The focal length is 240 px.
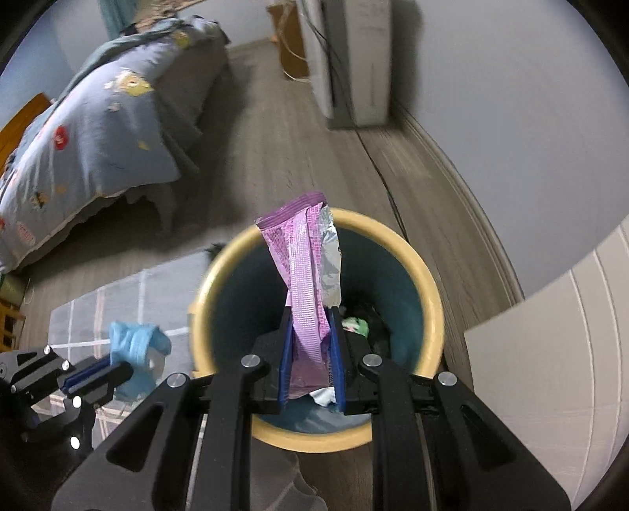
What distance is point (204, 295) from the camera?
24.6 centimetres

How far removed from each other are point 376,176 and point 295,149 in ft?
0.971

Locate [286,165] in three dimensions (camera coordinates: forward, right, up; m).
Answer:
(0.725, -0.080, 0.291)

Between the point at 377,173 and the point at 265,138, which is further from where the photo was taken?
the point at 265,138

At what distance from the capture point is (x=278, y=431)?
0.583 ft

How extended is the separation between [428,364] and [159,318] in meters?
0.328

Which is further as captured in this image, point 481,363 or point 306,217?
point 481,363

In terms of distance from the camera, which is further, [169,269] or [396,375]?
[169,269]

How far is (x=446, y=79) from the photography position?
16.44 inches

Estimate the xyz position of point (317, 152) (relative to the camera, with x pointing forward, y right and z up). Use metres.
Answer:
(0.739, 0.019, 0.345)

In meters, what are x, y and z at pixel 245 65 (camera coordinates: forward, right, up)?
(1.479, -0.549, 1.600)

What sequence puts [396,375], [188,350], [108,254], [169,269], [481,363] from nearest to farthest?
[396,375] < [188,350] < [169,269] < [481,363] < [108,254]

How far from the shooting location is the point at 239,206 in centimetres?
66.4

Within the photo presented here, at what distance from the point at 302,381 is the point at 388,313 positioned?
245 millimetres

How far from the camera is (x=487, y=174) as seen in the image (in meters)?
0.418

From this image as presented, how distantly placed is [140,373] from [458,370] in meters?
0.521

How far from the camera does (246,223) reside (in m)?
0.632

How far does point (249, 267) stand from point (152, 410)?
0.814 feet

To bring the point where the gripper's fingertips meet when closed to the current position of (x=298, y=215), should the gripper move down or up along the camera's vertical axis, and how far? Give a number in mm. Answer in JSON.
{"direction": "up", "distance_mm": 59}

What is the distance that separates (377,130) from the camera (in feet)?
2.523

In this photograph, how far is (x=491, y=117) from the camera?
13.05 inches

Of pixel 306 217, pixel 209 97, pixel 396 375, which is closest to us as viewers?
pixel 396 375

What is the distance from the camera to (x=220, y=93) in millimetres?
1167

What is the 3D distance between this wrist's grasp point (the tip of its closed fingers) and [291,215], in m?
0.063

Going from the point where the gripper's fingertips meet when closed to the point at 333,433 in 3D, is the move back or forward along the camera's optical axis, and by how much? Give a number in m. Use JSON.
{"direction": "forward", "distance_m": 0.047}

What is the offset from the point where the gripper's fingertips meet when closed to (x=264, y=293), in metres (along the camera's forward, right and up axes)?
(0.215, -0.070, -0.016)

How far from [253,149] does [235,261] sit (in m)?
0.662
